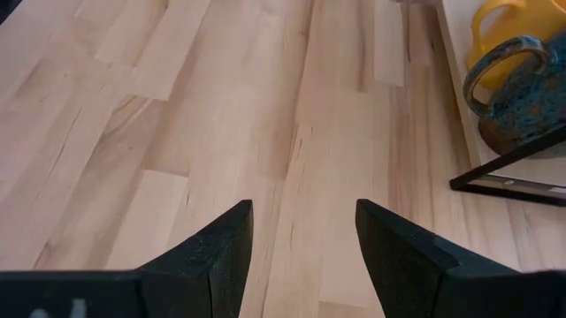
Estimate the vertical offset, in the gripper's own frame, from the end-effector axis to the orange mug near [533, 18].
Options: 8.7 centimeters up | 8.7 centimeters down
8.7 centimeters up
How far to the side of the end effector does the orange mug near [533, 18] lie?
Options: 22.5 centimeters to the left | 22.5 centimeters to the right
22.5 centimeters to the right
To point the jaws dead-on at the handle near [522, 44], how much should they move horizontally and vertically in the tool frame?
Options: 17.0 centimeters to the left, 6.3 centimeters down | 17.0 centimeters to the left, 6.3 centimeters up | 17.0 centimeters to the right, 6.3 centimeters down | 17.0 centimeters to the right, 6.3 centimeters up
17.0 centimeters to the right, 6.3 centimeters up
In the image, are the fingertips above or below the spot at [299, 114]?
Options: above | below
below
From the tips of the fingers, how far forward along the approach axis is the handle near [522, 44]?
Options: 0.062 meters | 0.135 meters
0.135 meters
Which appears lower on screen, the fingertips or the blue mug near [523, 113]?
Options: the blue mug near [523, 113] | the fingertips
the fingertips
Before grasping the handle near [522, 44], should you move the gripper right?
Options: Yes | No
Yes
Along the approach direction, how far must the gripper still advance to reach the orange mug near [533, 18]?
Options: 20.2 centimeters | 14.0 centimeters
20.2 centimeters
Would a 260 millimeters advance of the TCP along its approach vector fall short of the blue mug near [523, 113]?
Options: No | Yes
No
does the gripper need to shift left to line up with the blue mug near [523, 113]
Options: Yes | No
No
